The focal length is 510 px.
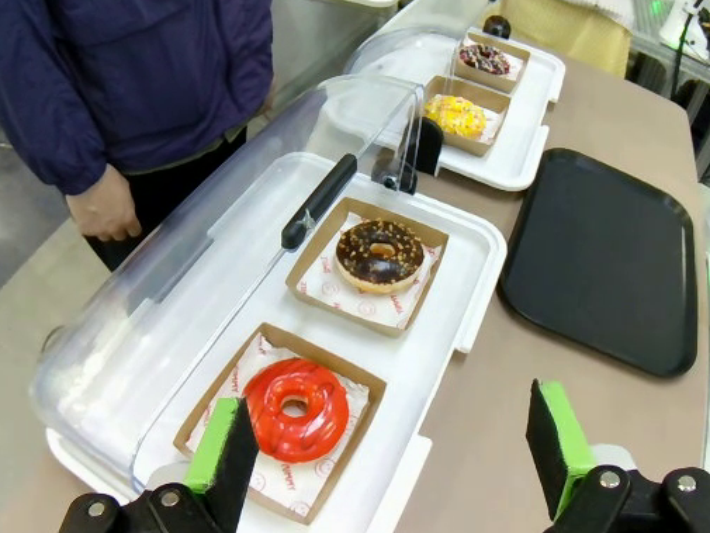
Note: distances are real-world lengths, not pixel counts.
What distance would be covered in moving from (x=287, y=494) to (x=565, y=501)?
1.119 feet

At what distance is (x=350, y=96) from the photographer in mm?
453

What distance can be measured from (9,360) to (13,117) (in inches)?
46.97

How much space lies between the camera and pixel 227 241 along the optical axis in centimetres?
55.4

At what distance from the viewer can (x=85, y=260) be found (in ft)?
5.081

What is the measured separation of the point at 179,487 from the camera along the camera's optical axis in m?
0.098

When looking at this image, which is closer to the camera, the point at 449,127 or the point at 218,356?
the point at 218,356

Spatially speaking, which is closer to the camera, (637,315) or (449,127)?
(637,315)

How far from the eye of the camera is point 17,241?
1.603 meters

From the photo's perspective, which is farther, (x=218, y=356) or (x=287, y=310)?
(x=287, y=310)

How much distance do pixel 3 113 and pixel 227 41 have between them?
0.300 metres

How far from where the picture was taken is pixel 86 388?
417mm

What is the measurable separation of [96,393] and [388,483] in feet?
0.905

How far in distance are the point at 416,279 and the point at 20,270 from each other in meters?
1.547

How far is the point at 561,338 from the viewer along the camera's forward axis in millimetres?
519

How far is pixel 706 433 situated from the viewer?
0.584 m

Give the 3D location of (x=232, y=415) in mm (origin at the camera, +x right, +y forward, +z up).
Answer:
(-32, 126, -39)

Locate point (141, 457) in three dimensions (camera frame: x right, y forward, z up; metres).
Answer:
(-0.184, 0.395, -0.167)

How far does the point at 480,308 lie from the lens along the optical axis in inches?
20.03

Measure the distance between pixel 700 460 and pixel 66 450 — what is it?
62.0cm

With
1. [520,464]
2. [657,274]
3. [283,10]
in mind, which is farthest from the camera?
[283,10]

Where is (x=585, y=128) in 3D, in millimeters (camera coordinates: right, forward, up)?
(395, 790, 233)

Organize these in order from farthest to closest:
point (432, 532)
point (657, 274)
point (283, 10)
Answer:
1. point (283, 10)
2. point (657, 274)
3. point (432, 532)
